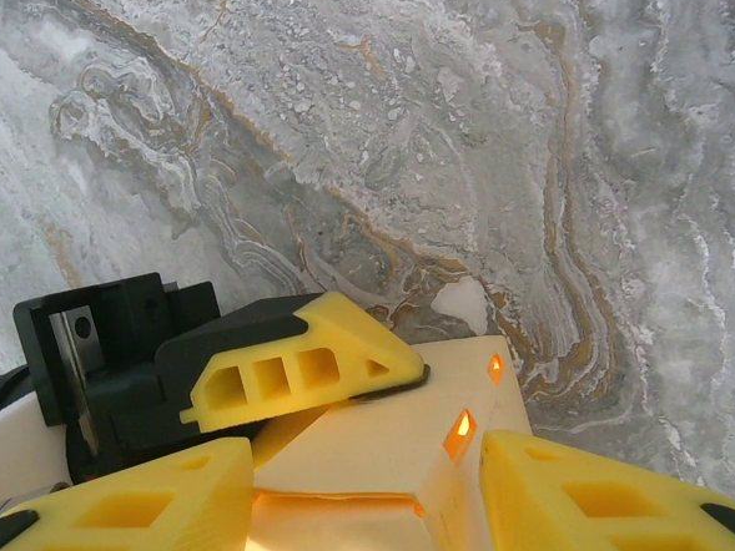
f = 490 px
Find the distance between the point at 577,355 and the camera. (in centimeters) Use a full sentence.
The point at 577,355 appears at a camera distance of 16.2 centimeters.
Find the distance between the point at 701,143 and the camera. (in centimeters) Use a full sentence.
The point at 701,143 appears at a camera distance of 14.0 centimeters.
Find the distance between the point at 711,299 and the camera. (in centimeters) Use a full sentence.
The point at 711,299 appears at a camera distance of 14.5 centimeters.
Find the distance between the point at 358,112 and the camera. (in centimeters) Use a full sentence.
The point at 358,112 appears at a camera distance of 17.9 centimeters.
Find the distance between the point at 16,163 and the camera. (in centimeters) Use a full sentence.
The point at 16,163 appears at a camera distance of 25.8 centimeters.
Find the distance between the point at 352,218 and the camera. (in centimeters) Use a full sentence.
The point at 352,218 appears at a camera distance of 18.6 centimeters.
